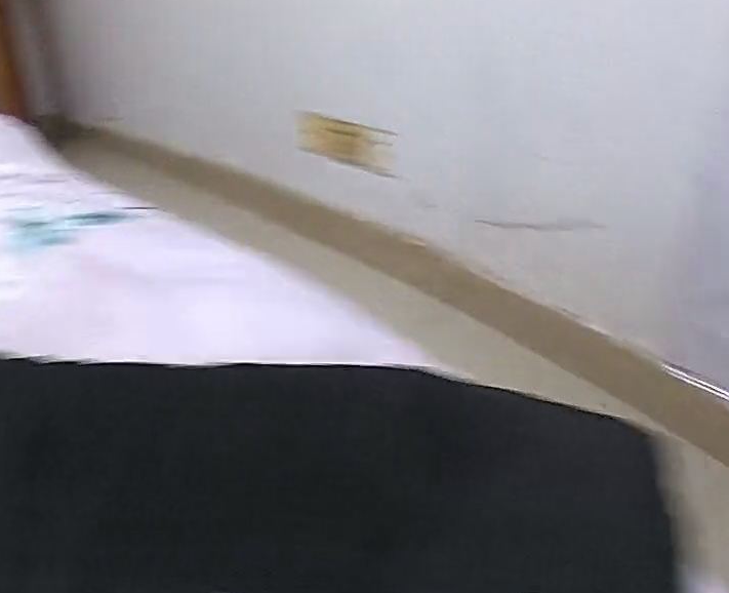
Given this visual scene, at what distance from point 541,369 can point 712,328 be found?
1.151ft

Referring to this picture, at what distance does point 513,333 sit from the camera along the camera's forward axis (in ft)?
3.827

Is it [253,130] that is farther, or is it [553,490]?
[253,130]

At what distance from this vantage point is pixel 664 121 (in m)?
0.766

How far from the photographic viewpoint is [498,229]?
108.5cm

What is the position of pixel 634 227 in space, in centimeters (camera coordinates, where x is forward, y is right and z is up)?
(87.7, 39.0, 11.7)

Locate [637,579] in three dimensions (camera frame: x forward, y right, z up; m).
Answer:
(0.189, 0.096, -0.093)

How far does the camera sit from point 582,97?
2.776 feet

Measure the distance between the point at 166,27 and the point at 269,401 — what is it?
1.627 m

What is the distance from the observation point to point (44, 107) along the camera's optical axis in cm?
269.0

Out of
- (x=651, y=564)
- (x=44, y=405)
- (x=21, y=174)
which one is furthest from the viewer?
(x=21, y=174)

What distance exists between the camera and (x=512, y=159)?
0.994 metres

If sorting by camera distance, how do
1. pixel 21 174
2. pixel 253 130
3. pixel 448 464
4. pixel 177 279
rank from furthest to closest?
1. pixel 253 130
2. pixel 21 174
3. pixel 177 279
4. pixel 448 464

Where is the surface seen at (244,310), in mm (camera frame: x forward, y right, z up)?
(360, -68, -7)

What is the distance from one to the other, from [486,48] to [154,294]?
0.745 metres

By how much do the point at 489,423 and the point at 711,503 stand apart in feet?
2.745

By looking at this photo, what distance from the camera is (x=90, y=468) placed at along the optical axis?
247mm

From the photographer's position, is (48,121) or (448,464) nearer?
(448,464)

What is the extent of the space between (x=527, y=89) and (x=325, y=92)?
47.4 centimetres

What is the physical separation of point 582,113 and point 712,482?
611 millimetres

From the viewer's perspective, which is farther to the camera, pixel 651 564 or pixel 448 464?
pixel 448 464

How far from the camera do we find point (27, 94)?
8.608 ft

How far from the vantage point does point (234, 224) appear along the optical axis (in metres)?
1.665
